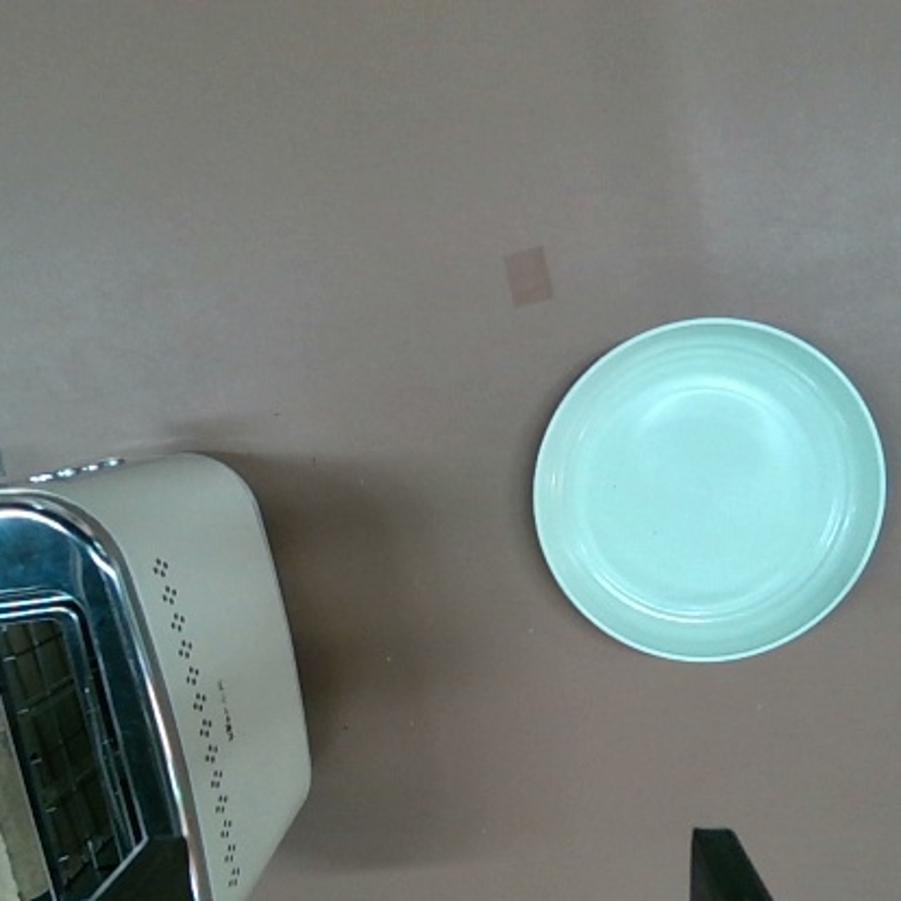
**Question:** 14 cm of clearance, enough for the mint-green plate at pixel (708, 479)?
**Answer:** No

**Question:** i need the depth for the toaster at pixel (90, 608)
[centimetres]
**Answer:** Roughly 35.1 cm

